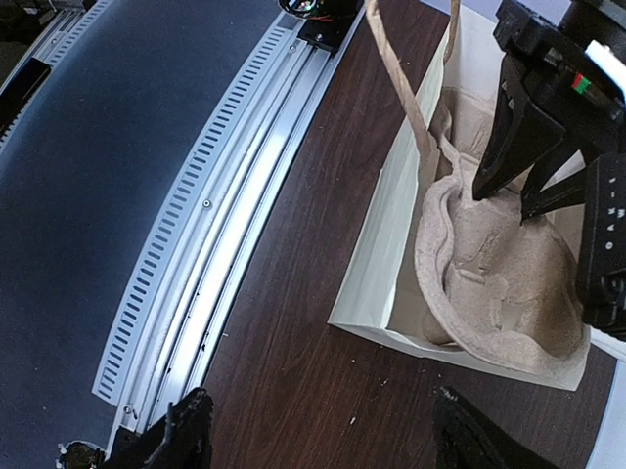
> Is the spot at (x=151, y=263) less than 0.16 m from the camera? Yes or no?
No.
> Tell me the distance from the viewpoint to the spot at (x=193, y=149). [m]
0.399 m.
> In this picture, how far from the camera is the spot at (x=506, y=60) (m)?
0.126 m.
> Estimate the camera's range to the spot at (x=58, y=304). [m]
0.328 m.
